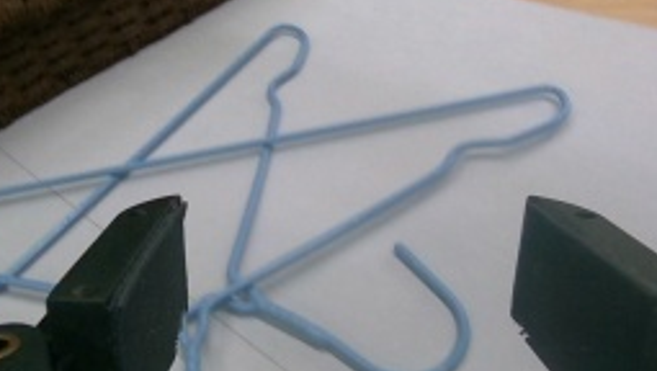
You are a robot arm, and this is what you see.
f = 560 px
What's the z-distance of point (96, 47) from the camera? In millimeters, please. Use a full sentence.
Measured from the camera, point (96, 47) is 367 millimetres away.
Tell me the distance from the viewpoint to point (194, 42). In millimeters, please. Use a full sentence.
In camera coordinates, point (194, 42) has a depth of 392 millimetres.
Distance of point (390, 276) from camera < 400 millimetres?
yes
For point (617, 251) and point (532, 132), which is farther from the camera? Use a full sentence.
Between point (617, 251) and point (532, 132), the more distant from the lens is point (532, 132).
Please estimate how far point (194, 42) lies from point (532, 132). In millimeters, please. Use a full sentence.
The Euclidean distance from point (194, 42) to point (532, 132) measures 234 millimetres.
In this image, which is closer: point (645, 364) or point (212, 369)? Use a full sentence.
Of point (645, 364) and point (212, 369), the lower depth value goes to point (645, 364).
